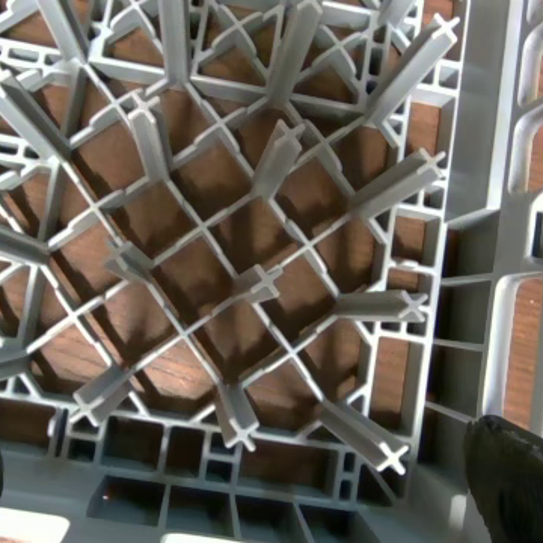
Estimate how much forward motion is left before the fingertips draw even with the rack at <193, 227>. No need to be exact.
Answer: about 18 centimeters
teleop check: sideways distance from claw to the rack at <193, 227>? No need to be exact.
Answer: left 2 centimeters
